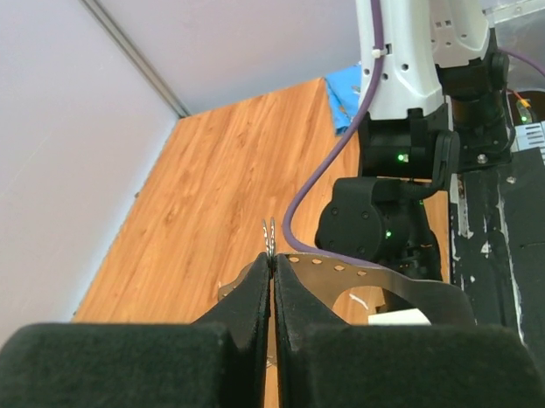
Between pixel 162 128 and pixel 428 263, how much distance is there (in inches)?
35.96

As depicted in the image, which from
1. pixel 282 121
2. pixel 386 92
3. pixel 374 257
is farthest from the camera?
pixel 282 121

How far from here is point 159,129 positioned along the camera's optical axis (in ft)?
3.509

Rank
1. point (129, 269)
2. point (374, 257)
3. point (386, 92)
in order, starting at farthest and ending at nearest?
1. point (129, 269)
2. point (386, 92)
3. point (374, 257)

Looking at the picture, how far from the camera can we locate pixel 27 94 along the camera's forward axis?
0.764m

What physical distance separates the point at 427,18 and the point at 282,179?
436 millimetres

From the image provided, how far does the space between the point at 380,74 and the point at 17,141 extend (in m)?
0.725

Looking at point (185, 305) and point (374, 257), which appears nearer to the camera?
point (374, 257)

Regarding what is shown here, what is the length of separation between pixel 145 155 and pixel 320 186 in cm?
56.6

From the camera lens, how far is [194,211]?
0.786 meters

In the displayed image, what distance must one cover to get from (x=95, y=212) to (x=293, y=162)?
1.574ft

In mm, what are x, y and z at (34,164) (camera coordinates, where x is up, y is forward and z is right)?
(80, 762, -483)

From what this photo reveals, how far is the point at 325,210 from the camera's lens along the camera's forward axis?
309 millimetres

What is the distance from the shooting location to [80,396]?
0.030 m

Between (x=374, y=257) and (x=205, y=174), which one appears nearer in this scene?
(x=374, y=257)

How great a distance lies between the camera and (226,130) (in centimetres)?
92.9

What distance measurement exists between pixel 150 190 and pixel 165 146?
0.164 m

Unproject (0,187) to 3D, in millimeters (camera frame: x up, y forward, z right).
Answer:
(31, 703, -511)

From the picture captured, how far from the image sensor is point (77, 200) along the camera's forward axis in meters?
0.833

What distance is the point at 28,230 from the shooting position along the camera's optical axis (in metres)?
0.737

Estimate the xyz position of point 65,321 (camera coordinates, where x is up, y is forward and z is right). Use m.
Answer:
(-0.244, 0.776, -0.431)

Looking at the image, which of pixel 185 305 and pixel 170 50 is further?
pixel 170 50

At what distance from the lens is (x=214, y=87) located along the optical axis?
1044 mm
